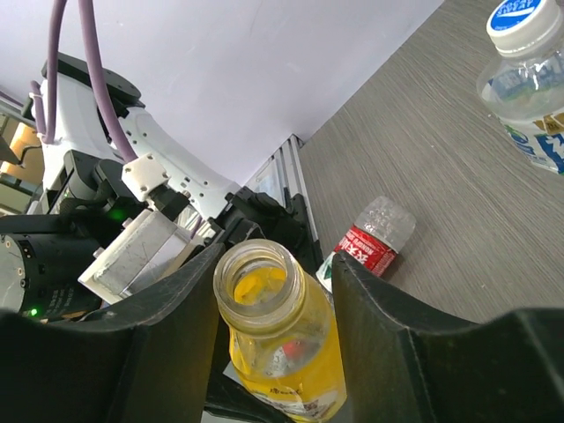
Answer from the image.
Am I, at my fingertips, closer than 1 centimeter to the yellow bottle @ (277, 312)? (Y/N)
N
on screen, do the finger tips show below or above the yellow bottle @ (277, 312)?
above
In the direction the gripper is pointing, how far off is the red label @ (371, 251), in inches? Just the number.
5.2
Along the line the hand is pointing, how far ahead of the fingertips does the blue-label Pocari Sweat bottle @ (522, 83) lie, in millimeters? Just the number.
101
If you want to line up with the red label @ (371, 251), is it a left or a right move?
right
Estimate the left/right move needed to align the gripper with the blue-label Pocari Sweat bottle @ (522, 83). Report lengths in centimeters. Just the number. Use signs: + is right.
13.9
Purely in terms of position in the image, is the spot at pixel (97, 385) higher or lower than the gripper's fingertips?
lower
